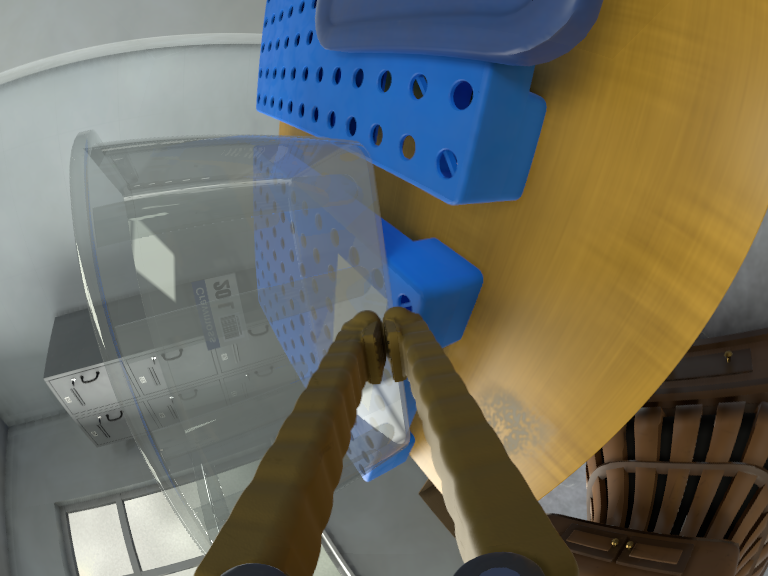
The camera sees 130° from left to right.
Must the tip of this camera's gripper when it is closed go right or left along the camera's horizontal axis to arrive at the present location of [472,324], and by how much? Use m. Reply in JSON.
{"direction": "right", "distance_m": 0.092}

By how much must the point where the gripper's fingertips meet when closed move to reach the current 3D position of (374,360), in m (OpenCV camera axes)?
(-0.006, 0.007, -0.035)

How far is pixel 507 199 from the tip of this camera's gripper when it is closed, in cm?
14.9

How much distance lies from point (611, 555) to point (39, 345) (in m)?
2.42

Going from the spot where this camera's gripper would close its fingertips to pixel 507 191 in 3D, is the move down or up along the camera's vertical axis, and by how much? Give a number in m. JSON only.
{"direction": "up", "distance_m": 0.111}

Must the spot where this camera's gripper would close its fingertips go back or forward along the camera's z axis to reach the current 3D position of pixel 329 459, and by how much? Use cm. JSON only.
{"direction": "back", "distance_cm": 12.6}

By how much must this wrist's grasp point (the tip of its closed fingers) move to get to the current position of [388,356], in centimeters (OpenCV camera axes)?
(0.3, 1.1, -0.5)

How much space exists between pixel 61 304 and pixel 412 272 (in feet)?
6.34

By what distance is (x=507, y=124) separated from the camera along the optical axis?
0.669 feet

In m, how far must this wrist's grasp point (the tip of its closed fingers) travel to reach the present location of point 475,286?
0.13

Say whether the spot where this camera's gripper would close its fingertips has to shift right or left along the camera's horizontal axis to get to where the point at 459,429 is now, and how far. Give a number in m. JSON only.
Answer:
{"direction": "right", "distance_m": 0.023}

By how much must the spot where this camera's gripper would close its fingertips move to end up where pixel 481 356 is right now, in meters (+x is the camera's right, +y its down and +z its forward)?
(0.103, 0.037, 0.113)

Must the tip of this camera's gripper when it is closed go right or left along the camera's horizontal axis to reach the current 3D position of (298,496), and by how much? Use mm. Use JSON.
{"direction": "left", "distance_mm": 23}

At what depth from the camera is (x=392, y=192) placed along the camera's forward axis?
407mm

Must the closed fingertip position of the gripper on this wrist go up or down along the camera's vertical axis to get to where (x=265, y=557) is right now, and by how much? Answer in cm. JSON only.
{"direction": "down", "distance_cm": 2.4}

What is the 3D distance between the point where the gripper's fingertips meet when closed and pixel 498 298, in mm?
136

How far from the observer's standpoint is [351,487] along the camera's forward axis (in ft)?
5.28

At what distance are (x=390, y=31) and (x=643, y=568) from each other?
0.63 m

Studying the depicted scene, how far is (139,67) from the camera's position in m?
0.93

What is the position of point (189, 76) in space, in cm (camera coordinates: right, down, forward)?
(-83.5, -90.8, 108.9)
